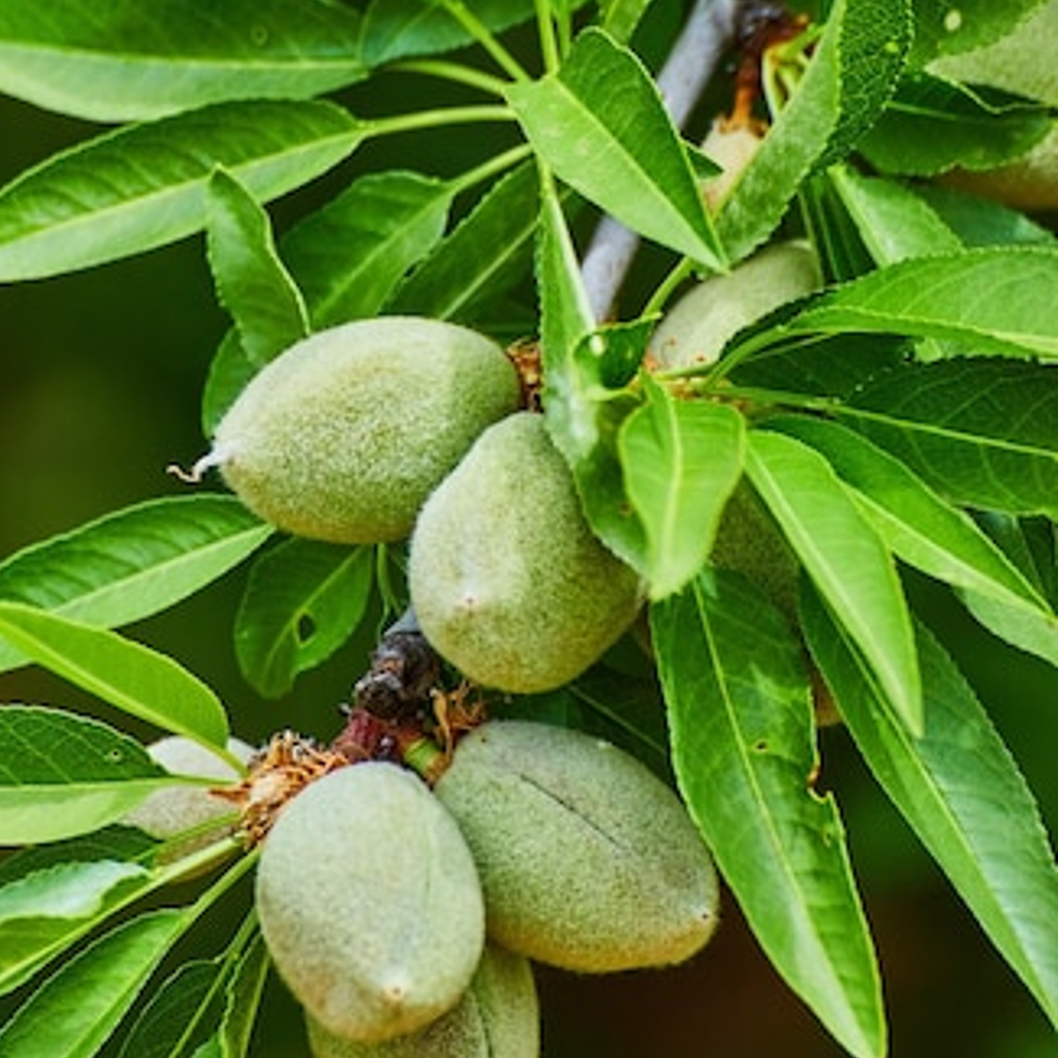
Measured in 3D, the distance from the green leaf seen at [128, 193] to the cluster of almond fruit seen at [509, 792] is 11.0 cm.
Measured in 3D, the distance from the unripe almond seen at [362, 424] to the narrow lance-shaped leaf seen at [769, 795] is 6.4 cm.
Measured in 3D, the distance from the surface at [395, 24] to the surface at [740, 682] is 12.7 cm.
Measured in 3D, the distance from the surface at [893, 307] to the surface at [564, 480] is 4.2 cm.
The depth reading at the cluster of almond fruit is 44.6 cm.
